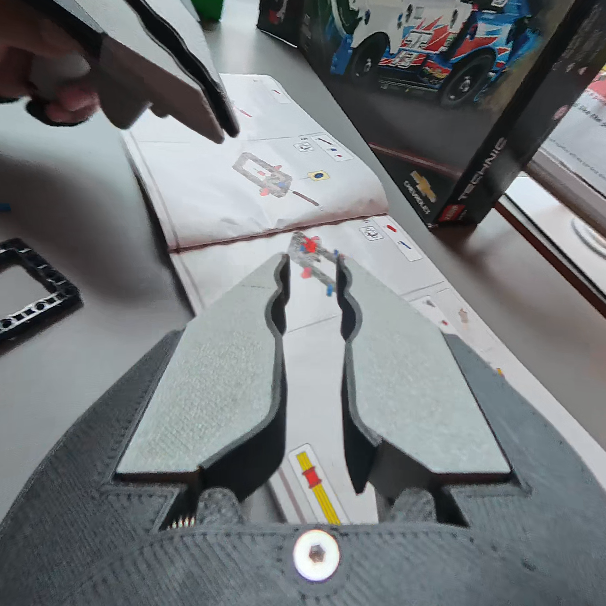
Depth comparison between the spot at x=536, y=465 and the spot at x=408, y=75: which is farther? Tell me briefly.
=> The spot at x=408, y=75, it's more distant.
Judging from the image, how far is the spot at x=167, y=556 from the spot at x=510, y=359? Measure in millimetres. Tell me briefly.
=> It's about 269mm.
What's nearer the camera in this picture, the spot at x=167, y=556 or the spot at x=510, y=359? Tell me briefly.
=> Going with the spot at x=167, y=556.
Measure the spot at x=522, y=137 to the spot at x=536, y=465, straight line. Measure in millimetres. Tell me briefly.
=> Roughly 299mm in a straight line.
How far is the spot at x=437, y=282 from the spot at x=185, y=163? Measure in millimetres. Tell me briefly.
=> It comes to 224mm.
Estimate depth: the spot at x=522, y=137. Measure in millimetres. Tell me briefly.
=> It's about 284mm away.
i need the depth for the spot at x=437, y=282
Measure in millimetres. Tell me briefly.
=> It's 295mm away.
